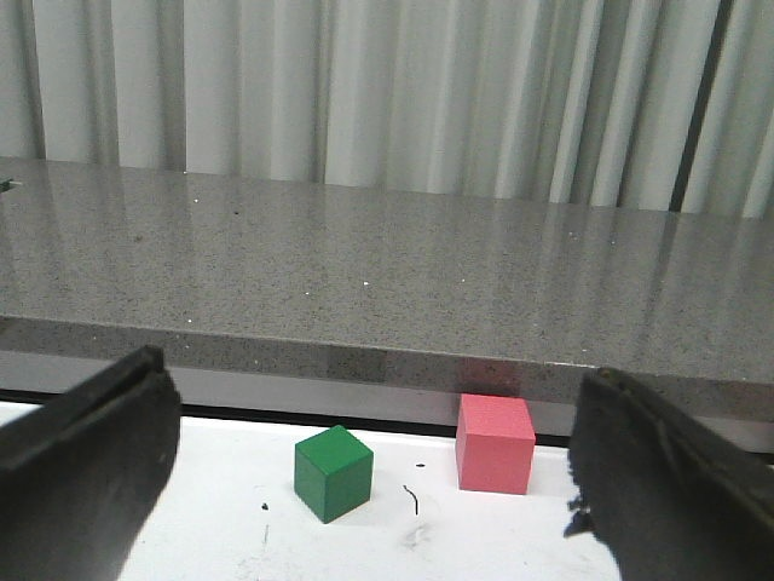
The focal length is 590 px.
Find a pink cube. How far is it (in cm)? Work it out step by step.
Pixel: (496, 435)
Edge pixels: (491, 490), (499, 397)
Span in the image = sqrt((499 - 491)^2 + (490 - 397)^2) = 93 px
Actual span: about 8.1 cm
Distance from the camera = focal length * actual span / span in the image = 590 * 8.1 / 93 = 51.4 cm
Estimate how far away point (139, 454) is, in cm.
8.6
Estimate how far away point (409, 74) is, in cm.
113.7
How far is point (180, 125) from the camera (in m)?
1.19
